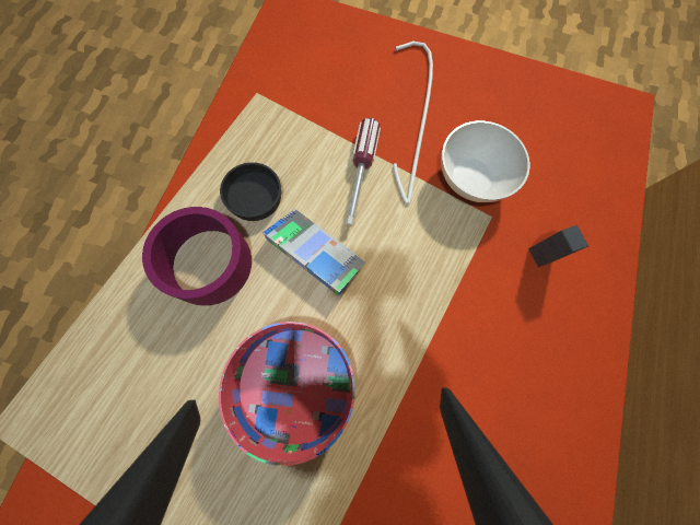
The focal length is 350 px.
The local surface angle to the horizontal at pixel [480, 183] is 0 deg.
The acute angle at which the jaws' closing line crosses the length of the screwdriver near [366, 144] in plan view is 76 deg.
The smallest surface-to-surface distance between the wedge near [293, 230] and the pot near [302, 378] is 4.4 centimetres.
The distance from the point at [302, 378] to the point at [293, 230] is 15.6 centimetres.
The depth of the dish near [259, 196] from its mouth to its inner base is 1.5 centimetres.
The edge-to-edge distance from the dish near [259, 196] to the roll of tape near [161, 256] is 1.3 centimetres.
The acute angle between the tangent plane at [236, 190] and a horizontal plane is 0 deg.
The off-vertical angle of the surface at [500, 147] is 31 deg.
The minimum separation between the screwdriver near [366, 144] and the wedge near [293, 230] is 2.0 centimetres.
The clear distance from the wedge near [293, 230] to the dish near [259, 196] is 1.4 centimetres.
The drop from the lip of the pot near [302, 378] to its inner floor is 5.3 centimetres.
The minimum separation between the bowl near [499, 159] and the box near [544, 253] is 5.8 centimetres.
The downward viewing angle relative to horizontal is 75 deg.
